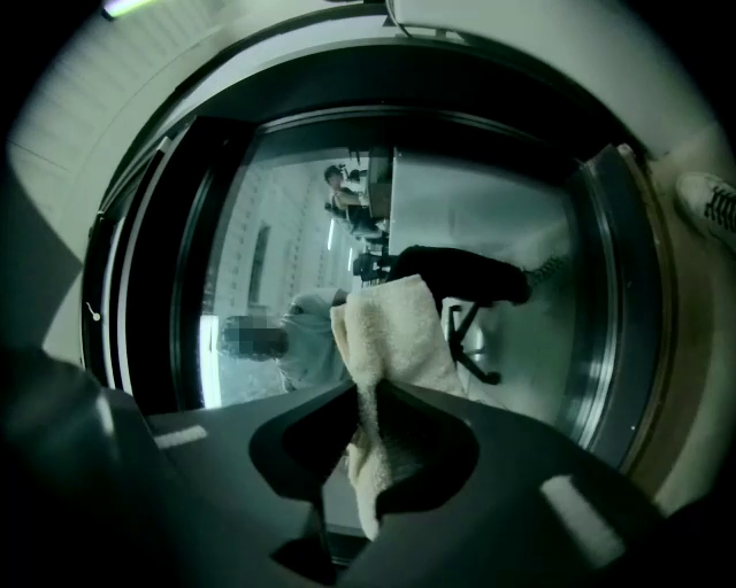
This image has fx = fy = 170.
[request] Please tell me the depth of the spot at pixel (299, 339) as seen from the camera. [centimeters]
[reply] 61 cm
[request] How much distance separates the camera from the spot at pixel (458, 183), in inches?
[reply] 14 in
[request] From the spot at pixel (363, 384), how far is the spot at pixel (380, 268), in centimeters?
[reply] 290 cm
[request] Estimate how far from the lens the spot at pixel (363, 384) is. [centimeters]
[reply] 10 cm
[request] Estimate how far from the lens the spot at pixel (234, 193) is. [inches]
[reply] 12 in
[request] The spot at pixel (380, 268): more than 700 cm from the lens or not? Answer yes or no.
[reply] no
